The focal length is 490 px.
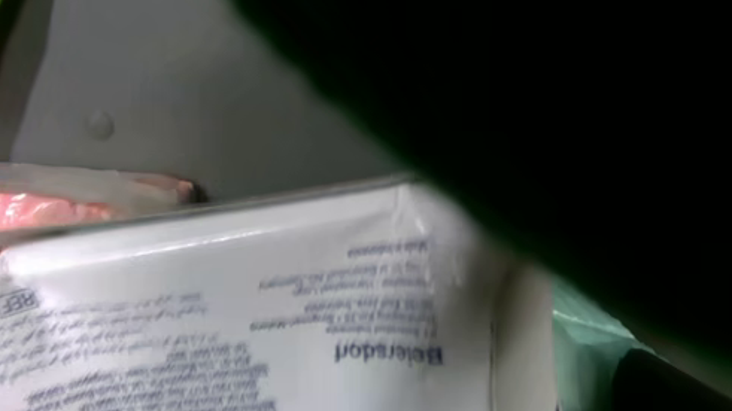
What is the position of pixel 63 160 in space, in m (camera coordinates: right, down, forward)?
(-0.064, -0.010, 0.102)

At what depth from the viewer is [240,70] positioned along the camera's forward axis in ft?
0.311

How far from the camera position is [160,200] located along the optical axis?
0.309 feet

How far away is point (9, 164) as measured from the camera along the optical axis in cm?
9.7

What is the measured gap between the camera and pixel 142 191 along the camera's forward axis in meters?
0.093

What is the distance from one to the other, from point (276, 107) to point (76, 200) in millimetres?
39

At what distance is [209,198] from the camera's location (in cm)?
10.2

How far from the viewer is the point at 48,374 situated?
65 mm

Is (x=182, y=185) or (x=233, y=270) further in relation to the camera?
(x=182, y=185)

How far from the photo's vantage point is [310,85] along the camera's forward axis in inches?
3.74

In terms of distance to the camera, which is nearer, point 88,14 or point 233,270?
point 233,270

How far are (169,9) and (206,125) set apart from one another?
23 mm

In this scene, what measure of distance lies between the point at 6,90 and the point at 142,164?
0.101ft

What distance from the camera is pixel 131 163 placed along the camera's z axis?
0.101 m

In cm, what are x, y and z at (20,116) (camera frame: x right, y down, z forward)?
(-7.2, -1.8, 10.0)

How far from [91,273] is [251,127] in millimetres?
42

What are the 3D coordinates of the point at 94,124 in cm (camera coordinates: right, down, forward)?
(-5.6, -1.7, 9.9)

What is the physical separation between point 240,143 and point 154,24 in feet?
0.091

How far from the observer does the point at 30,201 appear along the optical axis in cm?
8.1
